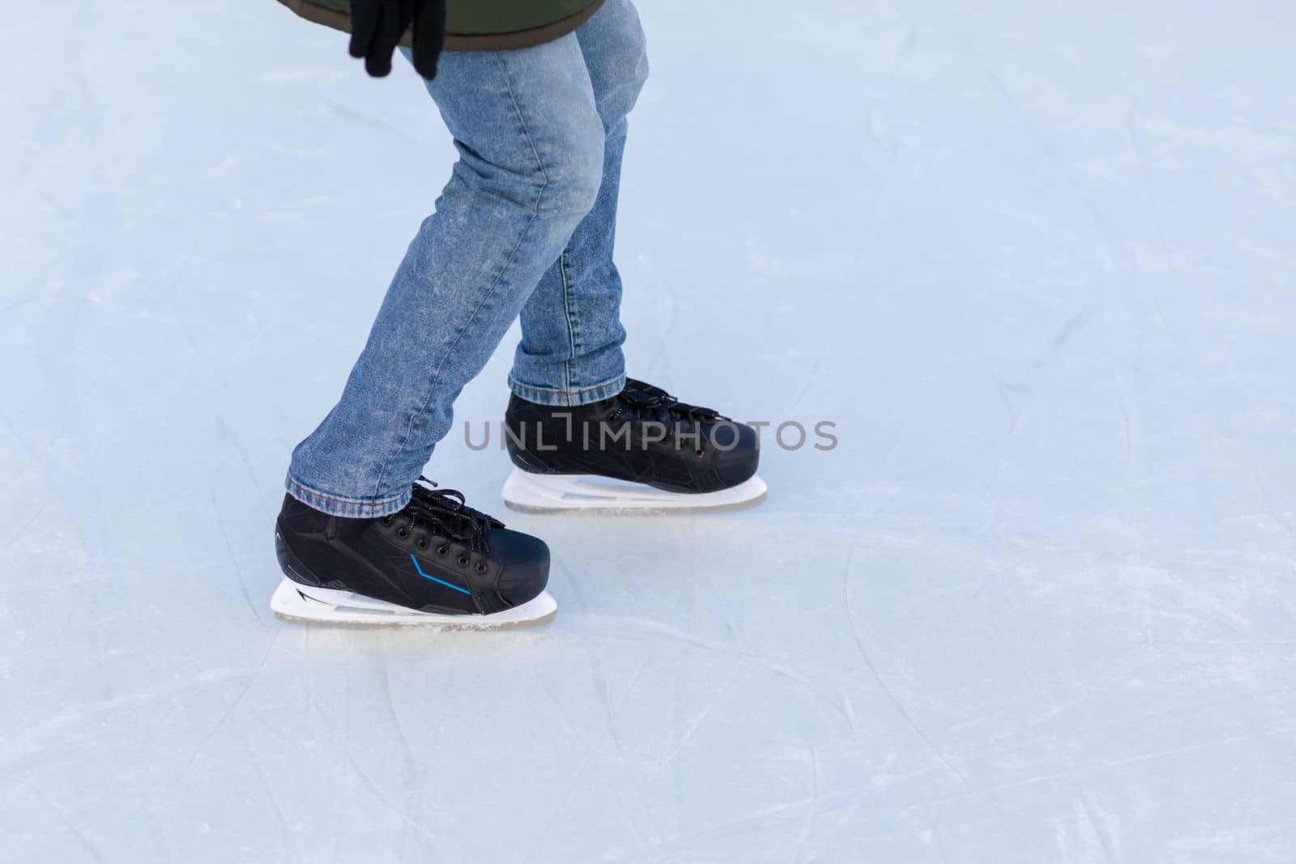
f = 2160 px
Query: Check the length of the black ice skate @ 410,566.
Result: About 0.29 m
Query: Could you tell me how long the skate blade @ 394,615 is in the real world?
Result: About 0.31 m
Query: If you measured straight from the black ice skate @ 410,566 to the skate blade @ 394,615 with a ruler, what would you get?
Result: About 0.07 m
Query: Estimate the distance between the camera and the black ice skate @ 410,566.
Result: About 2.34 m
